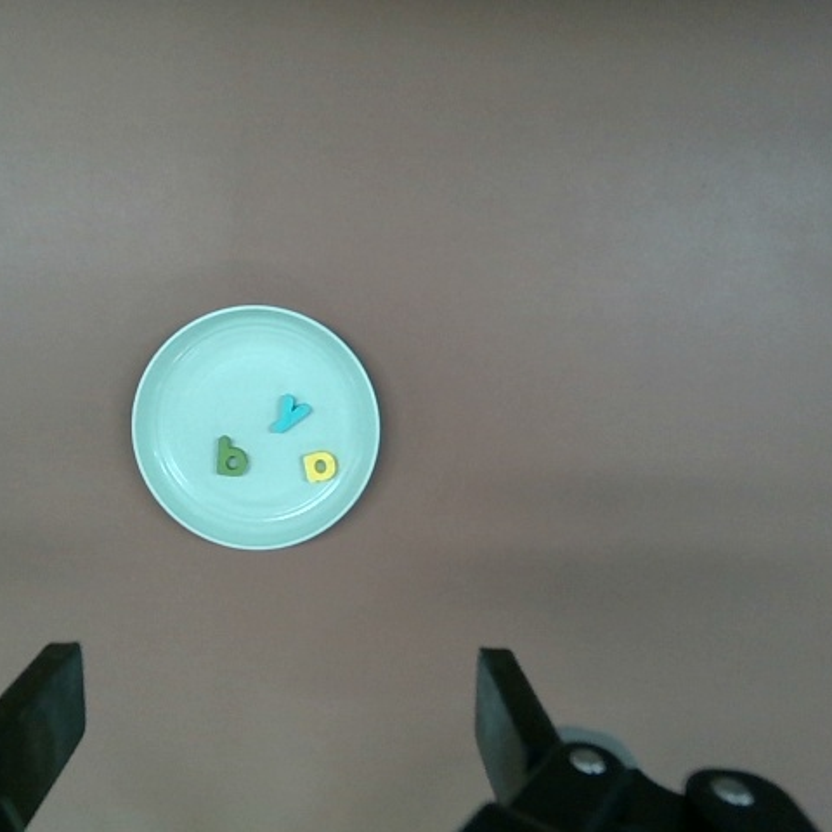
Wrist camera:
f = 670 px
- finger alignment to the blue plate near (253, 406): Left 0.048 m, up 0.024 m.
- the blue plate near (253, 406) forward offset from fingertips along the approach axis: 0.397 m.
